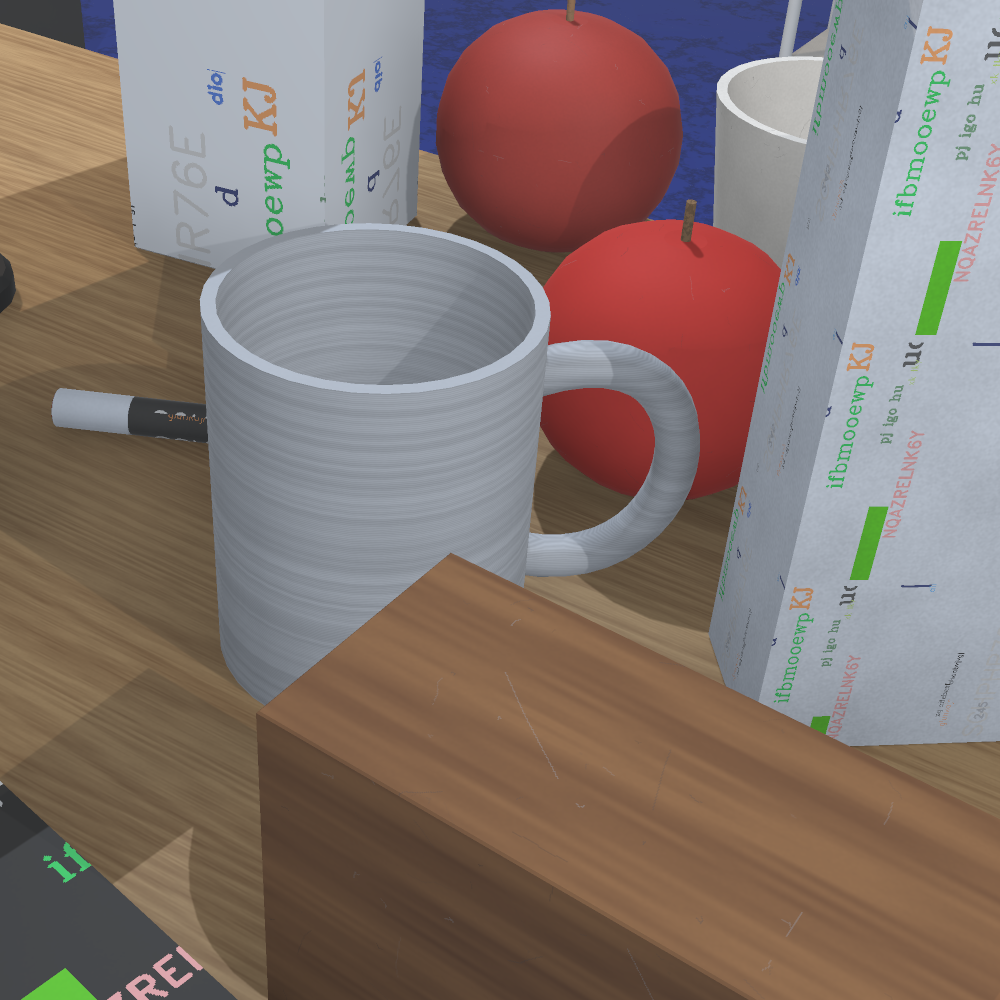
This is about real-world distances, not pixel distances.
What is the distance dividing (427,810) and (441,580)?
4.9 cm

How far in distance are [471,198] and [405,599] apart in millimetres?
269

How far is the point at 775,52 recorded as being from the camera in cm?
265.0

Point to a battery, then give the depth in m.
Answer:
[130, 415], 0.394 m

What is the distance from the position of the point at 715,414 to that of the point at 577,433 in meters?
0.04

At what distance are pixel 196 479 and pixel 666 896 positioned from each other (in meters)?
0.23

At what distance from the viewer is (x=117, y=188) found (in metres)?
0.52

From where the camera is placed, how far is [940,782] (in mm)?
316

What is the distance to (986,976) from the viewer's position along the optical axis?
0.604ft

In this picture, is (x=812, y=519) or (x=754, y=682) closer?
(x=812, y=519)

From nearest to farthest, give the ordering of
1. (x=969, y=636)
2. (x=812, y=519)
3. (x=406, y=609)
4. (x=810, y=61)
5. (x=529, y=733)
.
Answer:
(x=529, y=733)
(x=406, y=609)
(x=812, y=519)
(x=969, y=636)
(x=810, y=61)

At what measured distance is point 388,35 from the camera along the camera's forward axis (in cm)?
45.8

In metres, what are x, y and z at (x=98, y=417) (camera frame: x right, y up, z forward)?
(-0.107, 0.022, 0.394)

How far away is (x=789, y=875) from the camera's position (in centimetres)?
19.5

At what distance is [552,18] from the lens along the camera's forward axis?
471 mm

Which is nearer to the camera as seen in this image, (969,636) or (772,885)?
(772,885)

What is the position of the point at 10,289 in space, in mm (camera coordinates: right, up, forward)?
(-149, 64, 449)

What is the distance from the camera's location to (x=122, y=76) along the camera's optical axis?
1.485ft
